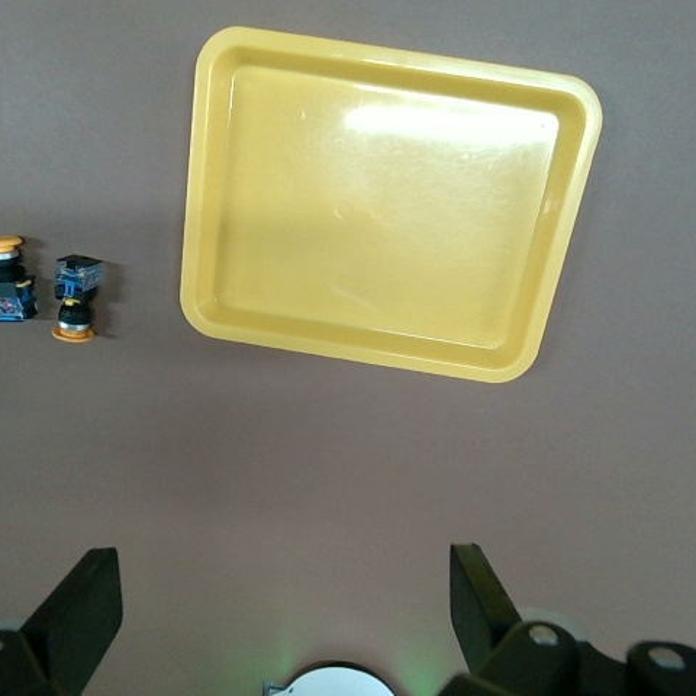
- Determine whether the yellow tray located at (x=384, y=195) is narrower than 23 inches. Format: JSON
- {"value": true}
